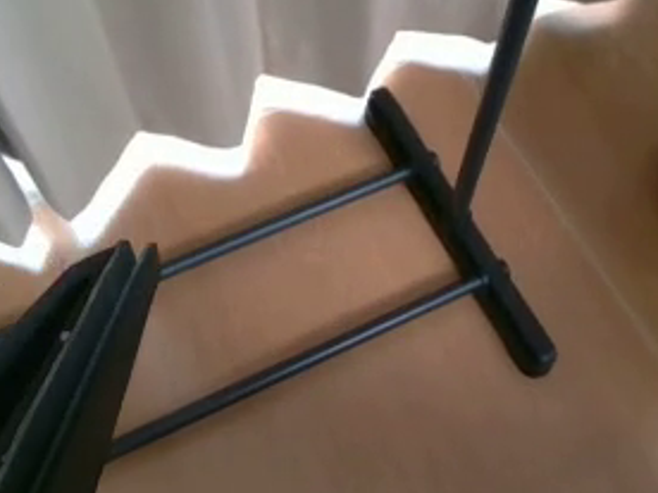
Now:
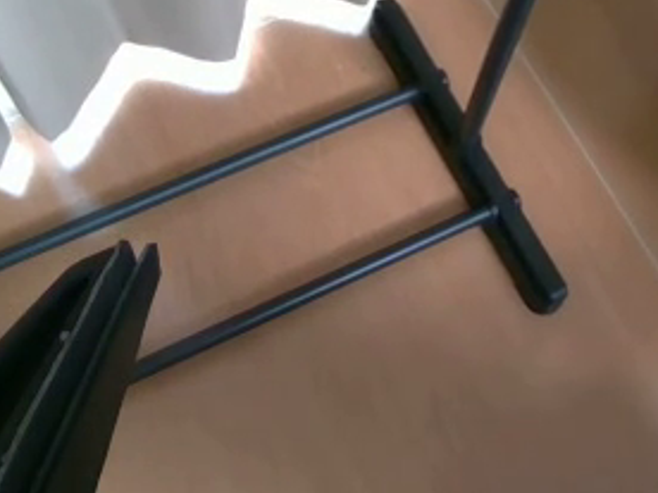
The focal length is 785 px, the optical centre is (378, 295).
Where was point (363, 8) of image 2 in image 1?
[360, 99]
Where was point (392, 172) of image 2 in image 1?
[387, 247]
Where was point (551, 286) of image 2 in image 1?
[542, 350]
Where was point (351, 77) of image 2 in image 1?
[348, 161]
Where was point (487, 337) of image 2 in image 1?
[481, 399]
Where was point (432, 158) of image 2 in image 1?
[425, 233]
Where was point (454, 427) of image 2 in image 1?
[451, 487]
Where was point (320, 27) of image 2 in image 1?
[320, 116]
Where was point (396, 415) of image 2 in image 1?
[395, 476]
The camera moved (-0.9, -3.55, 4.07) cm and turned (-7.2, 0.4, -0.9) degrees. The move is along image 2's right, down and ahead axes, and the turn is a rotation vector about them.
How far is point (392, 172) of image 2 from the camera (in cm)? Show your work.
Same point in image 1: (387, 247)
Lens distortion: small
Corrected for the turn = (387, 247) rotated by (7.2, -0.4, 0.9) degrees = (383, 147)
Shift in y = 147 - 172 = -25 px
Pixels from centre = 147 - 295 = -148 px
Depth = (focal length * move down - pixels from centre * move ahead) / shift = (785 * (-3.55) - (-148) * 4.07) / (-25) = (-2786.75 - (-602.36)) / (-25) = -2184.39 / (-25) = 87.4 cm
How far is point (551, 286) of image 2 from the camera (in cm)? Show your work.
Same point in image 1: (542, 350)
Lens distortion: small
Corrected for the turn = (542, 350) rotated by (7.2, -0.4, 0.9) degrees = (536, 254)
Shift in y = 254 - 286 = -32 px
Pixels from centre = 254 - 295 = -41 px
Depth = (focal length * move down - pixels from centre * move ahead) / shift = (785 * (-3.55) - (-41) * 4.07) / (-32) = (-2786.75 - (-166.87)) / (-32) = -2619.88 / (-32) = 81.9 cm
